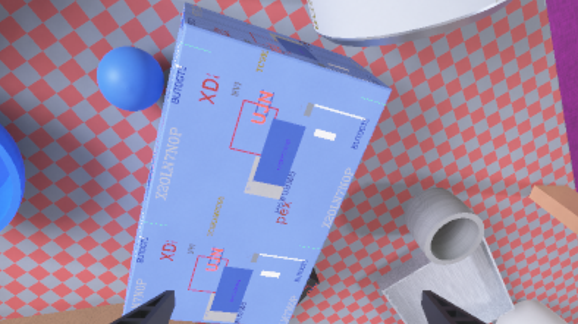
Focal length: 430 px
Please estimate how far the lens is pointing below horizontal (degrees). 61°
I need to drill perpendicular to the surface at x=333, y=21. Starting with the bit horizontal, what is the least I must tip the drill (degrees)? 22°
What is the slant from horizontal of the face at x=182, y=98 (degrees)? 0°
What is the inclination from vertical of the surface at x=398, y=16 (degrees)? 59°
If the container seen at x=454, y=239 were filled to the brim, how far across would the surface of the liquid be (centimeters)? 3.2 centimeters
